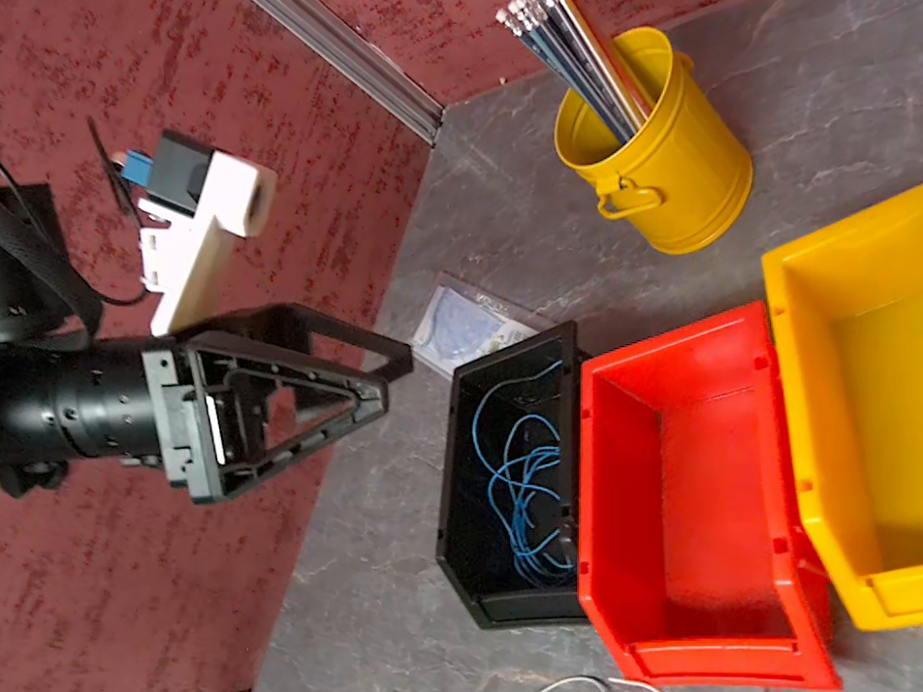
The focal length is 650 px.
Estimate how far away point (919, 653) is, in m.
0.32
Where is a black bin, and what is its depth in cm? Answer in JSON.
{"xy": [505, 601], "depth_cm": 45.3}
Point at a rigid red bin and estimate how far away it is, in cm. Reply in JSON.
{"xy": [705, 597], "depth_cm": 40.1}
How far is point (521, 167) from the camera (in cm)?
67.5
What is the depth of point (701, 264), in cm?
48.0
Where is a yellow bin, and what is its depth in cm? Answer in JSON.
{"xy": [673, 180], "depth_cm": 43.0}
